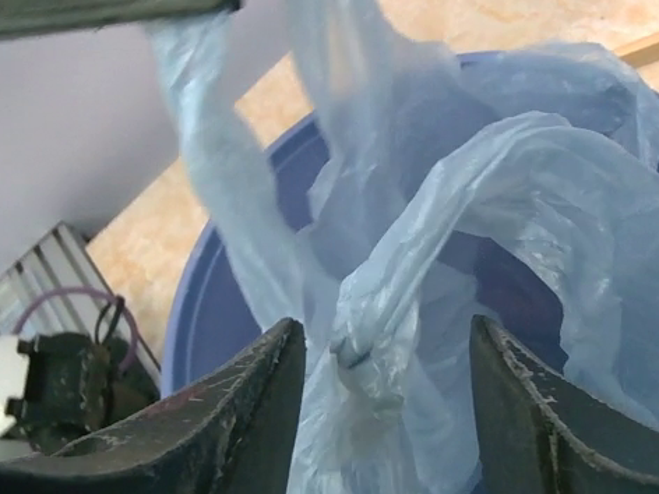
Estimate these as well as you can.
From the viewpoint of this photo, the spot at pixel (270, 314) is 18.0 cm away.
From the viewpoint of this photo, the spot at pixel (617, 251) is 18.6 cm away.
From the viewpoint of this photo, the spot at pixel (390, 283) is 14.3 cm away.
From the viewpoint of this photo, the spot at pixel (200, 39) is 14.2 cm away.
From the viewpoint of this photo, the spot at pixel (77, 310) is 70.3 cm away.
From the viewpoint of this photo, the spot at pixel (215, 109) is 14.9 cm away.
